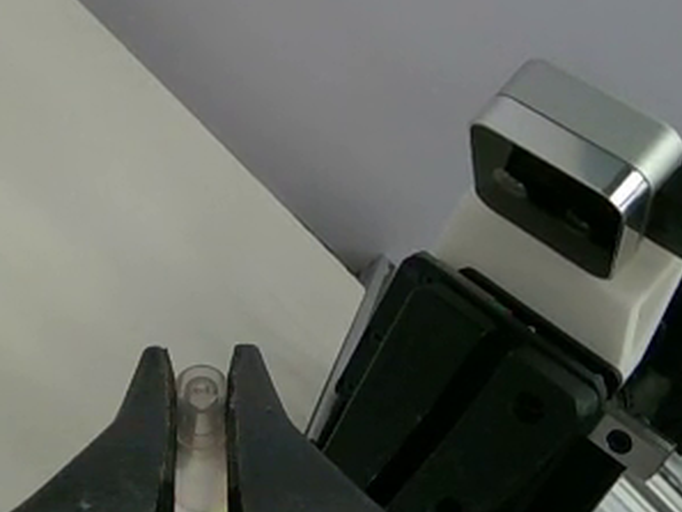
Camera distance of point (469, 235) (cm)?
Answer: About 24.0 centimeters from the camera.
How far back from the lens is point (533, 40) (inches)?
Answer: I'd estimate 31.0 inches.
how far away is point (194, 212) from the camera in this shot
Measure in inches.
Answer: About 28.4 inches from the camera.
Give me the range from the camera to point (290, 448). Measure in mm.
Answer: It's roughly 100 millimeters from the lens.
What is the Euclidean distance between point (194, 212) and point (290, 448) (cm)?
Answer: Straight line: 63.5 centimeters.
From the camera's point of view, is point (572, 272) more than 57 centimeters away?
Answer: nope
